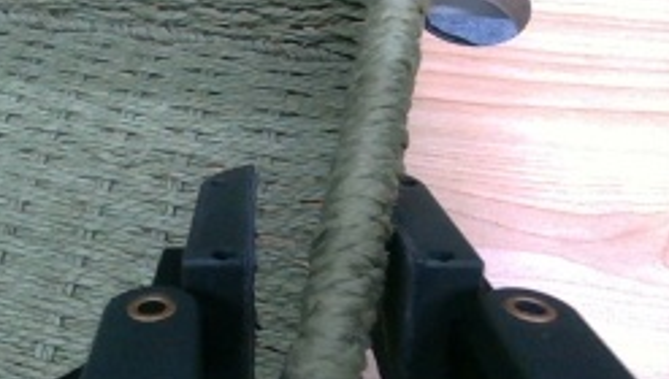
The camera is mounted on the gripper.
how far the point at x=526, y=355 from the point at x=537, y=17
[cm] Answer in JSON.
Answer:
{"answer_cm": 21.7}
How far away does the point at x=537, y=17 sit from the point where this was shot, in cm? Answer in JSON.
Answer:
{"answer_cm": 25.6}
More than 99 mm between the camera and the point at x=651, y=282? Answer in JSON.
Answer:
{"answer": true}
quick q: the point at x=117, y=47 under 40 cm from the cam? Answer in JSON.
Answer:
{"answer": true}
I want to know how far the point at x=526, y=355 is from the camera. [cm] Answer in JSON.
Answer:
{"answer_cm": 6.7}
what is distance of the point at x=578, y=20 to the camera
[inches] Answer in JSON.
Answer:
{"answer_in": 10.1}
